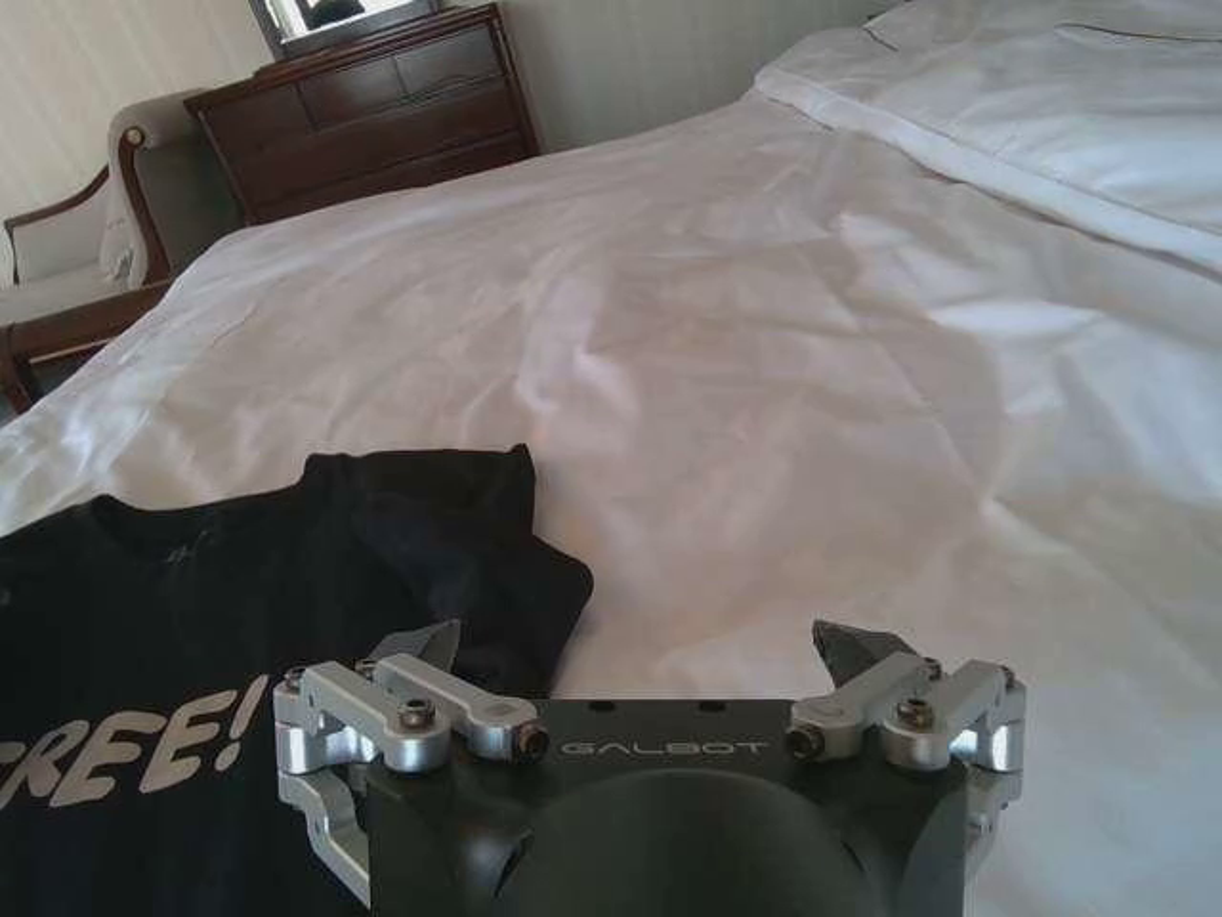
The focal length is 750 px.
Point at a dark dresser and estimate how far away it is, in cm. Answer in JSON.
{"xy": [405, 106], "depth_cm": 264.5}
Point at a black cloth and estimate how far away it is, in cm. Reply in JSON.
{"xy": [155, 625], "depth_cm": 44.4}
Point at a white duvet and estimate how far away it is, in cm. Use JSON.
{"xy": [808, 373], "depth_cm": 50.3}
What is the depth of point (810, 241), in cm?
67.7
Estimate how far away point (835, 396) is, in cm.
47.3
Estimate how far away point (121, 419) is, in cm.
74.2
